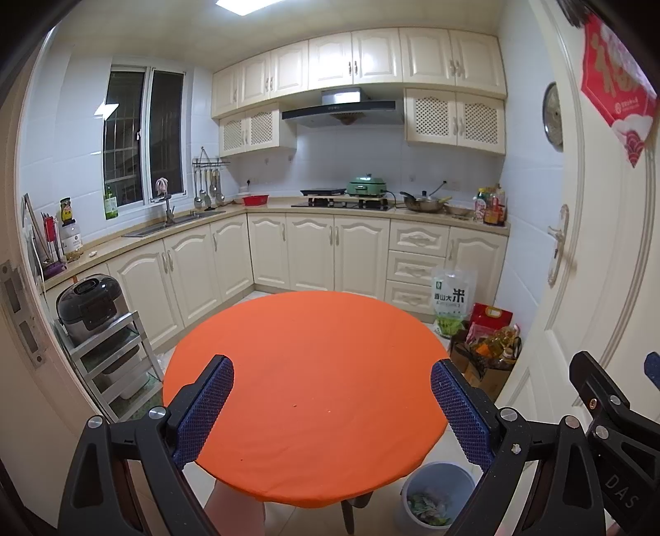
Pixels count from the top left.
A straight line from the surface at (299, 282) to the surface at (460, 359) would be 153.5 cm long.
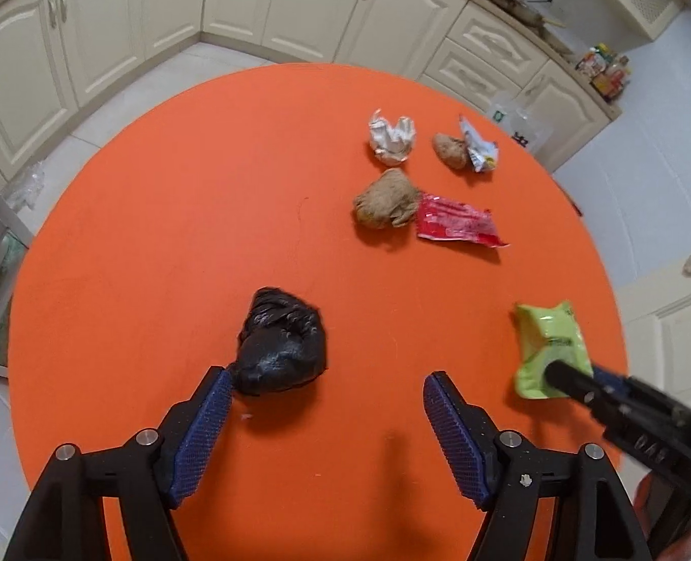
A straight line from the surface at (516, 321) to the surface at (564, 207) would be 26.9 cm long.
